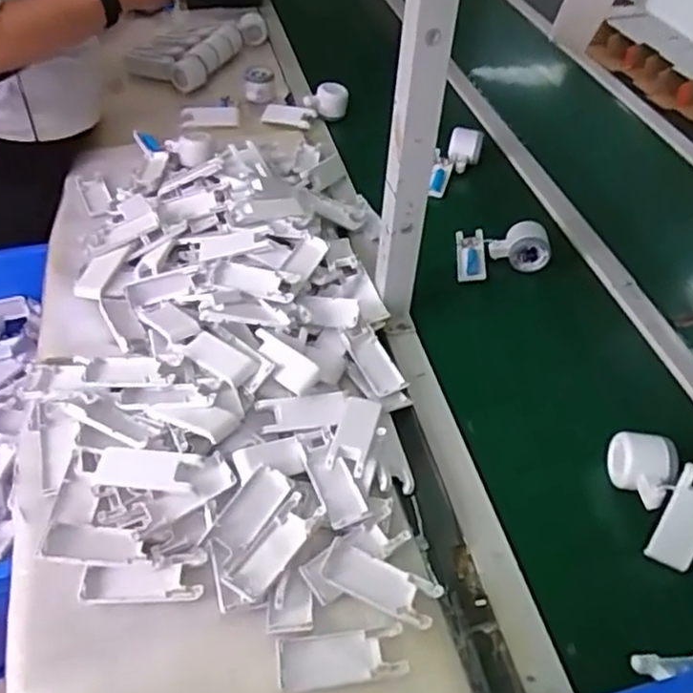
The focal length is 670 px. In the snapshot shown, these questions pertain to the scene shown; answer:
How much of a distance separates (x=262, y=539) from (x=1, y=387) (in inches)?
20.38

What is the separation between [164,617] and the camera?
1.957ft

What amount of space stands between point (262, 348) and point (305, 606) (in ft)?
0.878

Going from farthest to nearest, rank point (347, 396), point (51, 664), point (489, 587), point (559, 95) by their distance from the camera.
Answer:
point (559, 95) → point (347, 396) → point (489, 587) → point (51, 664)

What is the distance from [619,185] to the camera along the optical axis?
171.2 cm

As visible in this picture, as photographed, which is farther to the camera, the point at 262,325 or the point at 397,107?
the point at 262,325

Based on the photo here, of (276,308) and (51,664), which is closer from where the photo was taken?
(51,664)

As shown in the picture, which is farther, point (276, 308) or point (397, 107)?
point (276, 308)

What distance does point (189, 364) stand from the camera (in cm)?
73.2

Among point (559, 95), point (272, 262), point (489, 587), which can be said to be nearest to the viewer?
point (489, 587)

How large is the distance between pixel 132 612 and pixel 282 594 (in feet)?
0.419

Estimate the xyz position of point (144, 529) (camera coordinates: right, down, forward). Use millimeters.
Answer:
(-183, 164, 633)

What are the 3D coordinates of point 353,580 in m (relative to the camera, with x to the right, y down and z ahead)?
(0.007, 0.203, 0.611)

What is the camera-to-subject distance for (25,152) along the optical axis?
966 mm

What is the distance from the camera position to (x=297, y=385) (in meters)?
0.719

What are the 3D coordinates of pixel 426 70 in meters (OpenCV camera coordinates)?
(0.078, -0.270, 0.628)

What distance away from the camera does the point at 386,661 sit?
573 mm

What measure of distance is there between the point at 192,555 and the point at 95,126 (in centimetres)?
73.4

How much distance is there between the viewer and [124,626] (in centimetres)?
59.1

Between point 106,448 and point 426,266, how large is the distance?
0.487m

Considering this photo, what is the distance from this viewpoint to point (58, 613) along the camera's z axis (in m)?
0.592

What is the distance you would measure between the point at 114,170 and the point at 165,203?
0.627 ft

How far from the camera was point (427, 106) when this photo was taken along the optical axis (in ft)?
2.140
